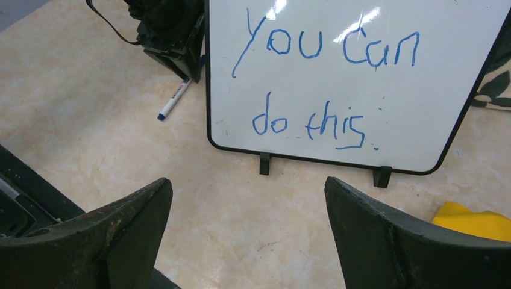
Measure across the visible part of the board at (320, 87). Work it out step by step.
Real size ≈ 29.8 cm
Edge pixels: (206, 87), (476, 87)
Size in the image = 476 - 206 = 270 px
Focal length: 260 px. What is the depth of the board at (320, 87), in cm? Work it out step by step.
Depth = focal length * real size / size in the image = 260 * 29.8 / 270 = 28.7 cm
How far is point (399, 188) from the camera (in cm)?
35.4
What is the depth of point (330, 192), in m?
0.141
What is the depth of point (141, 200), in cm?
10.6
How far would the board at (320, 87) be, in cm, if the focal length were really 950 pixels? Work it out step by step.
Depth = focal length * real size / size in the image = 950 * 29.8 / 270 = 104.9 cm
